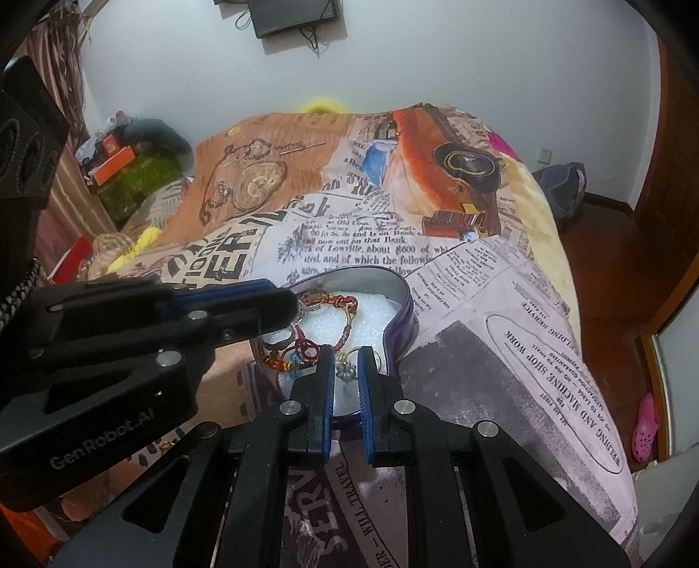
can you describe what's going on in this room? a black gripper is reaching over a bed towards an open container with jewellery in it. there's a pile of stuff at the far left of the bed, and a dark screen is mounted on the pale wall behind. on the right there's a reddish-brown floor with a pink shoe on it.
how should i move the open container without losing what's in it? keep it upright and level
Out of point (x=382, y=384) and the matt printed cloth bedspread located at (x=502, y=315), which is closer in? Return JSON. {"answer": "point (x=382, y=384)"}
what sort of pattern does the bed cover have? newspaper-style text and pictures
